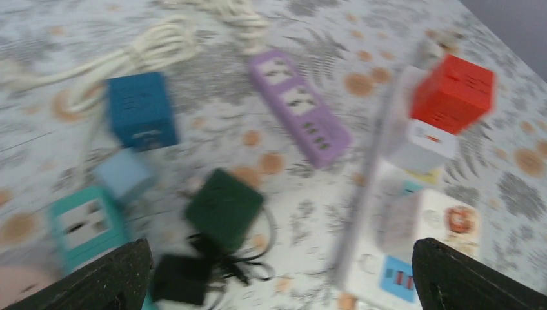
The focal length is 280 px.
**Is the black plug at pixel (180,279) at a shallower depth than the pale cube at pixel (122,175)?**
Yes

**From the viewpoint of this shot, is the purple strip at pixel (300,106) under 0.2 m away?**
No

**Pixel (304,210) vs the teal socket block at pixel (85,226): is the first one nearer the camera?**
No

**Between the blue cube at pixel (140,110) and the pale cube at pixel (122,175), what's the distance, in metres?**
0.067

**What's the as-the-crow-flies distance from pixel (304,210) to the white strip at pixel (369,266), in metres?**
0.085

